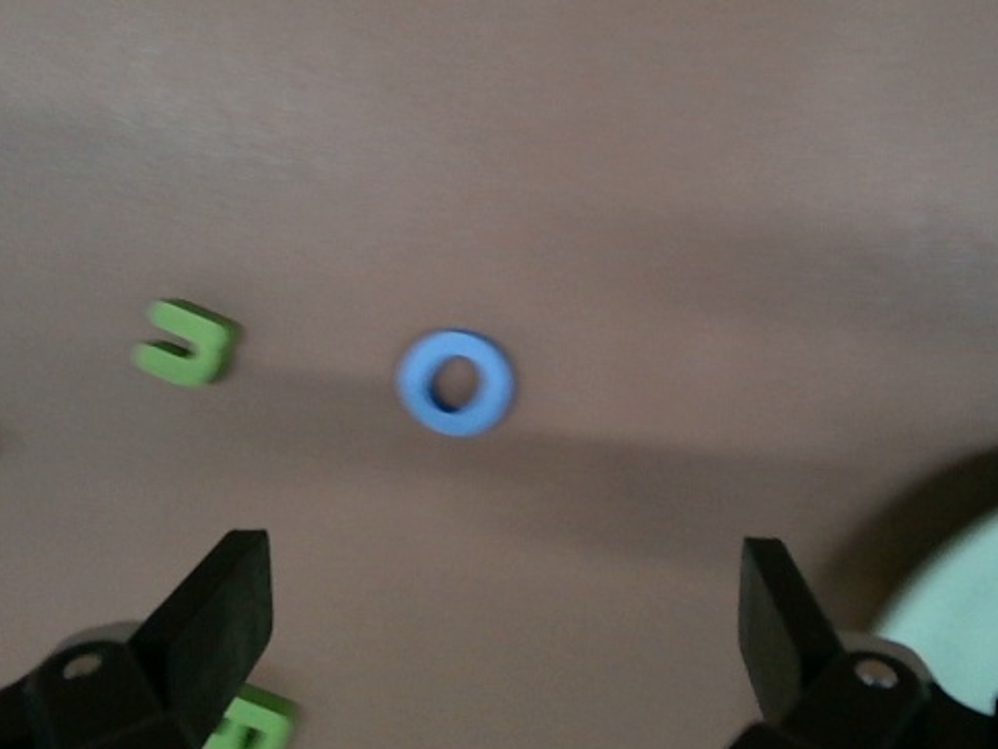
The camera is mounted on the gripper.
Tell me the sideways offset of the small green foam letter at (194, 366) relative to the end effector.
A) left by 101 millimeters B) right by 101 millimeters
A
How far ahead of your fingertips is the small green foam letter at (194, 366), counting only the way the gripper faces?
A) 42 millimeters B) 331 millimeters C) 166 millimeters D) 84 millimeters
D
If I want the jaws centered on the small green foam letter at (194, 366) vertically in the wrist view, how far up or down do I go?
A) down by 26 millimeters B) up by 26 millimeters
B
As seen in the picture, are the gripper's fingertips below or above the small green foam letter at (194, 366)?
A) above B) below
B
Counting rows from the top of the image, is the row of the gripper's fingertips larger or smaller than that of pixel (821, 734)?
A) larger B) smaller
B
